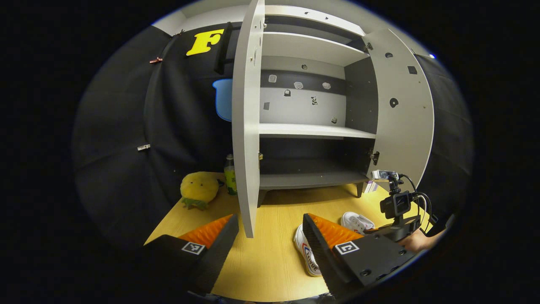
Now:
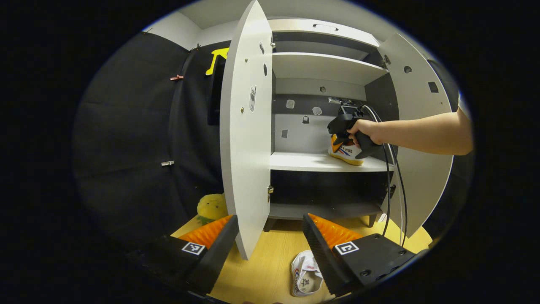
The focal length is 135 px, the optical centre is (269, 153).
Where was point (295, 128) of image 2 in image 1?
[277, 101]
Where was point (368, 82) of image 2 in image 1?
[348, 64]
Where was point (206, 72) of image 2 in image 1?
[187, 53]
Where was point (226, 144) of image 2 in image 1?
[240, 81]
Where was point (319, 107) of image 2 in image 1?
[301, 82]
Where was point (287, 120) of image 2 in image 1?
[269, 93]
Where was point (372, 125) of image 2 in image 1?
moved
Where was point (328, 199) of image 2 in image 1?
[314, 168]
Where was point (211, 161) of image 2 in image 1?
[189, 140]
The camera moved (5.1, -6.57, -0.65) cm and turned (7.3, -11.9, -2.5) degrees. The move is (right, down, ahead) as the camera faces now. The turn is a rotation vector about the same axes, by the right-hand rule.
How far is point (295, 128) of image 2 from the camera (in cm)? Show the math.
Same point in image 1: (277, 101)
Lens distortion: too large to triangulate
Depth ≈ 62.6 cm
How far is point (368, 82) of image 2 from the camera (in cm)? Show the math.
Same point in image 1: (348, 64)
Lens distortion: too large to triangulate
Depth ≈ 45.4 cm
